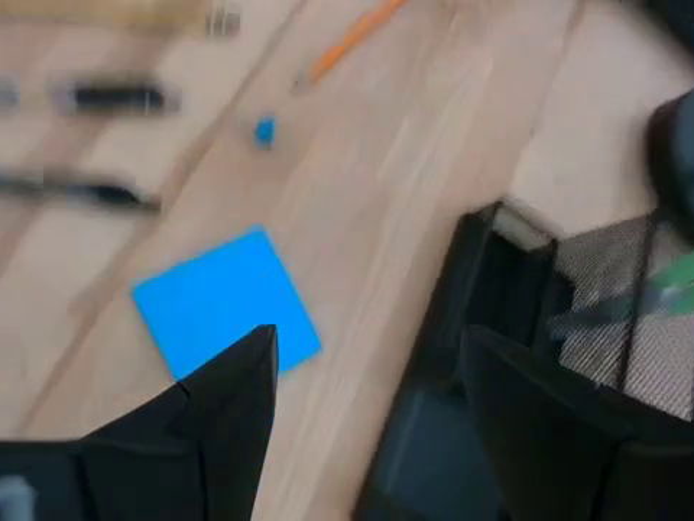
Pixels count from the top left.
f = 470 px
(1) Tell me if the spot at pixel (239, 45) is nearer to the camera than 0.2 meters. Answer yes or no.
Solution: No.
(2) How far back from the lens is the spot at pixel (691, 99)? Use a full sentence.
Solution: The spot at pixel (691, 99) lies at roughly 0.416 meters from the camera.
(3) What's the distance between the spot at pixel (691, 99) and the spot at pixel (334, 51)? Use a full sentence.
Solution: The distance of the spot at pixel (691, 99) from the spot at pixel (334, 51) is about 0.327 meters.
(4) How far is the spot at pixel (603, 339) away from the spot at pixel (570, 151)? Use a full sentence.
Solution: The actual distance between the spot at pixel (603, 339) and the spot at pixel (570, 151) is close to 0.191 meters.
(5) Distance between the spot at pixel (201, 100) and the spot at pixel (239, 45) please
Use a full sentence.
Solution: Measured point to point, the spot at pixel (201, 100) and the spot at pixel (239, 45) are 0.045 meters apart.
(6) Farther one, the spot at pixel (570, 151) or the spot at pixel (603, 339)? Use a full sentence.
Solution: Of the spot at pixel (570, 151) and the spot at pixel (603, 339), the one with the larger depth is the spot at pixel (570, 151).
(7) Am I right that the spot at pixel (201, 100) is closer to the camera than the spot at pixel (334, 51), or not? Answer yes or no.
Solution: Yes.
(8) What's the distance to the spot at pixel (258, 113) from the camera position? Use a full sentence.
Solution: From where the picture was taken, the spot at pixel (258, 113) is about 0.274 meters away.
